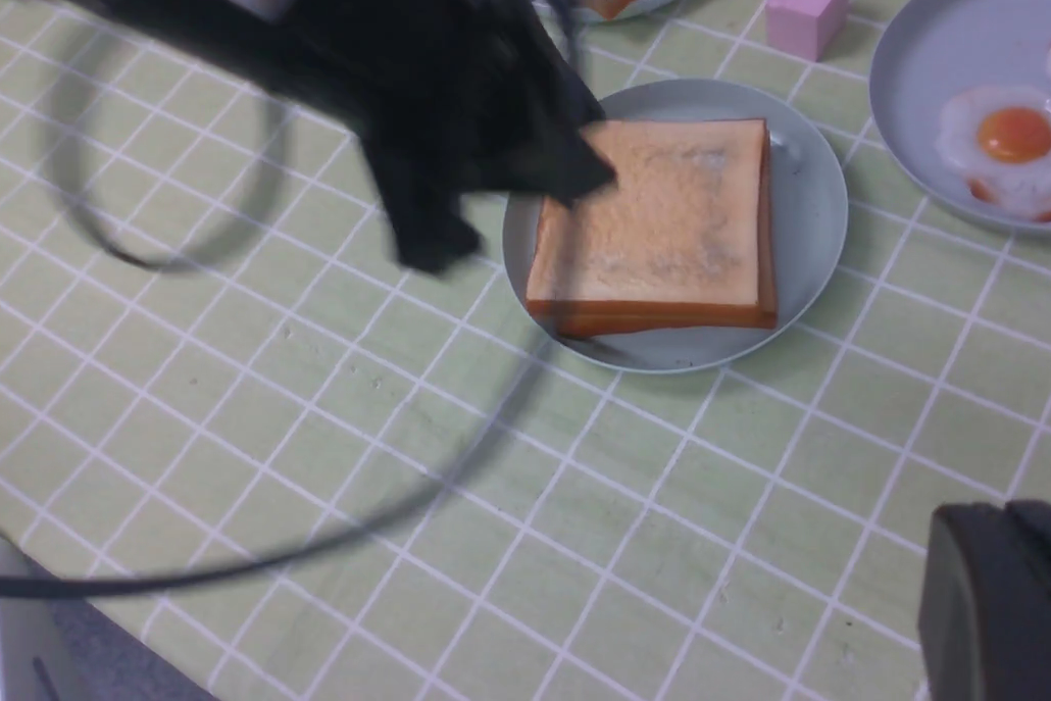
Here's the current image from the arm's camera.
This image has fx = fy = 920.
Q1. Which of these is closer to the viewer: the plate at [684, 100] or the sandwich at [670, 265]? Tell me briefly.
A1. The sandwich, by the look of it.

Q2. Distance, the sandwich at [670, 265] to the plate at [684, 100]? Tell me briefly.
A2. Estimated: 13.4 centimetres.

Q3. Could you tell me whether the sandwich at [670, 265] would fit into a gap 20 centimetres wide? (Y/N)
A3. Y

